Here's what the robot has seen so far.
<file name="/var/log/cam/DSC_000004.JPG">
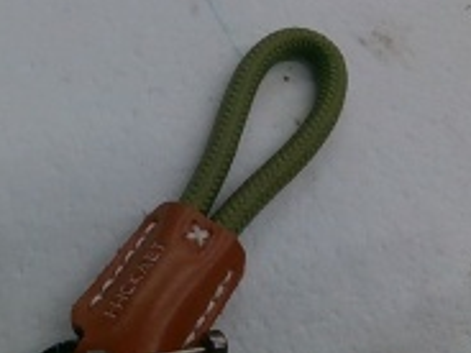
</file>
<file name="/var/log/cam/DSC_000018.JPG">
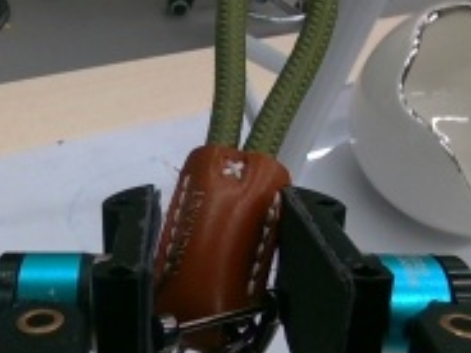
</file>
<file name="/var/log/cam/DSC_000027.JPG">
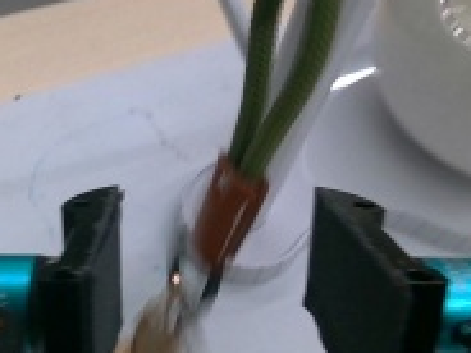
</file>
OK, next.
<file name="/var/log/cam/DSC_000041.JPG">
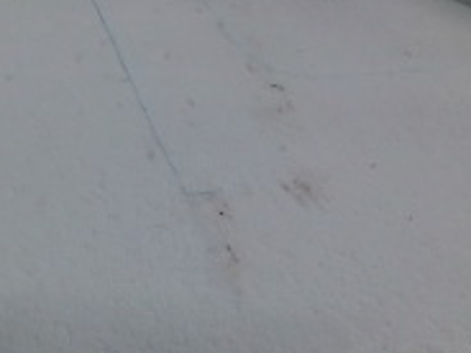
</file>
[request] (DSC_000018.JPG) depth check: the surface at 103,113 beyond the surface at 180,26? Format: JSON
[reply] {"result": false}
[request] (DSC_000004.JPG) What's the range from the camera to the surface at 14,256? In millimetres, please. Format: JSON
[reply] {"result_mm": 116}
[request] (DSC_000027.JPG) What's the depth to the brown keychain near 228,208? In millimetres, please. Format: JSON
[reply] {"result_mm": 160}
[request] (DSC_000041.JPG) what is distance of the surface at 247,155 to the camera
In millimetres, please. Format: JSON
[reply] {"result_mm": 210}
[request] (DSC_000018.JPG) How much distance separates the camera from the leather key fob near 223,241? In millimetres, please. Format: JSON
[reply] {"result_mm": 95}
